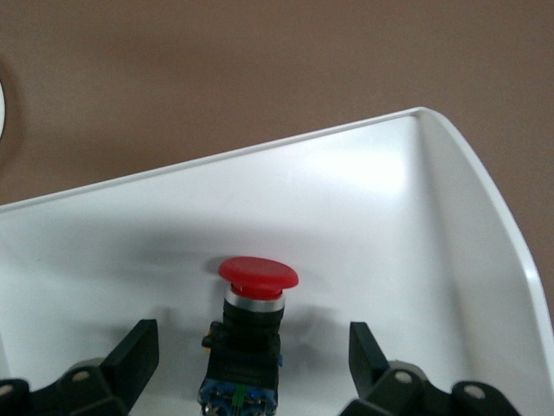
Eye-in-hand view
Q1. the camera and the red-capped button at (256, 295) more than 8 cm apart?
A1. Yes

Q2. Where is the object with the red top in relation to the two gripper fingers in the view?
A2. It appears between the two gripper fingers.

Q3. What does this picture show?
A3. A push button with a red cap sits in a white container on a brown surface, with two black gripper fingers reaching in from the bottom edge.

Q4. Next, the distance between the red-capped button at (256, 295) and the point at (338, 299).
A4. 4.7 cm

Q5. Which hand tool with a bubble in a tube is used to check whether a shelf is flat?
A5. A spirit level

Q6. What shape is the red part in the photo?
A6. It is round and flared like a mushroom cap.

